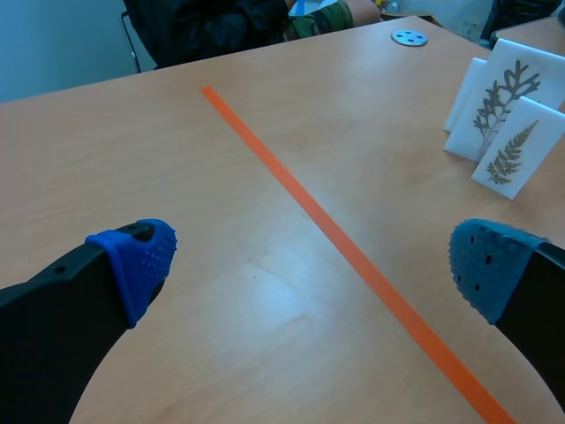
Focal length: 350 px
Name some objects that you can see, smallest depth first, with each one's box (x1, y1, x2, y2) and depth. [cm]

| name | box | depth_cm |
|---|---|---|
| orange tape strip | [201, 87, 515, 424] | 26.4 |
| white tile with fern print | [471, 97, 565, 199] | 36.6 |
| white tile with fern print | [444, 40, 565, 162] | 37.7 |
| white tile with fern print | [444, 57, 486, 132] | 42.4 |

